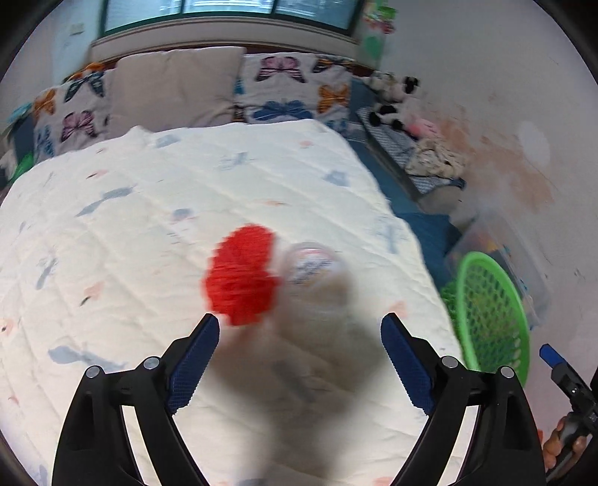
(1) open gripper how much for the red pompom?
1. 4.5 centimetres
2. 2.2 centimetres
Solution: 1. 4.5 centimetres
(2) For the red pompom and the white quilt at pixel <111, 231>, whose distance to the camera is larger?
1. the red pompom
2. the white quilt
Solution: 2. the white quilt
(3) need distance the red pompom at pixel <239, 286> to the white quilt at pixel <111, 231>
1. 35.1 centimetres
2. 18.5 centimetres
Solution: 2. 18.5 centimetres
